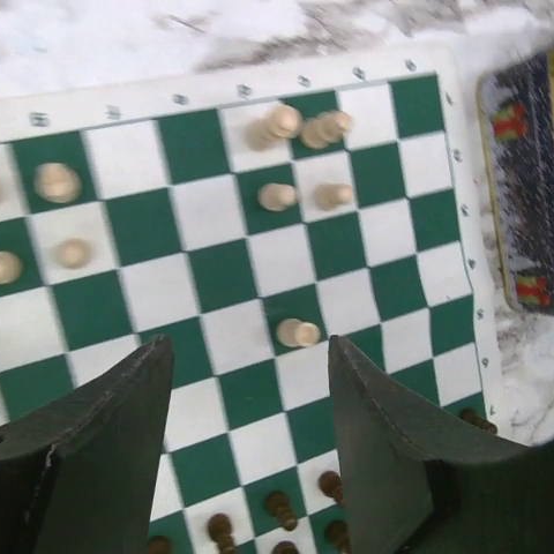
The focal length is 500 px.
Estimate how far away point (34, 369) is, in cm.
26.1
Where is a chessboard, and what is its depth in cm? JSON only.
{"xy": [230, 210], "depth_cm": 28.7}
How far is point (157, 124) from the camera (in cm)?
27.0
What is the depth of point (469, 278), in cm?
34.5
